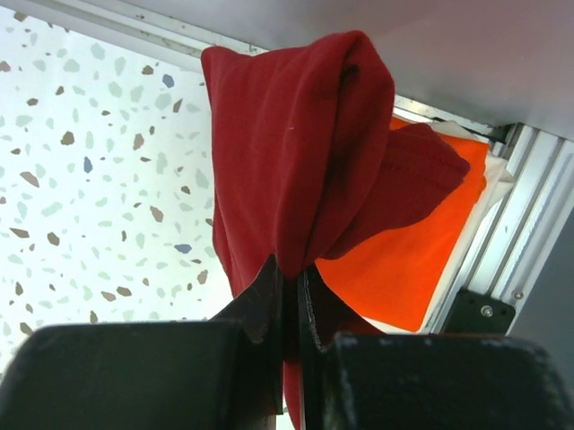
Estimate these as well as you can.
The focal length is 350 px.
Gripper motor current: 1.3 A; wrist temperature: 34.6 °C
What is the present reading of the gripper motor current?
The gripper motor current is 1.3 A.
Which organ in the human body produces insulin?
The pancreas
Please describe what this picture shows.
A dark gripper holds a bunched piece of dark red fabric above a white speckled surface, with a flat orange item and metallic edges nearby.
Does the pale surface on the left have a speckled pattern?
Yes, it does.
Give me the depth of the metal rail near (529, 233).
40.5 cm
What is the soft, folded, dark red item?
It is a piece of dark red fabric.
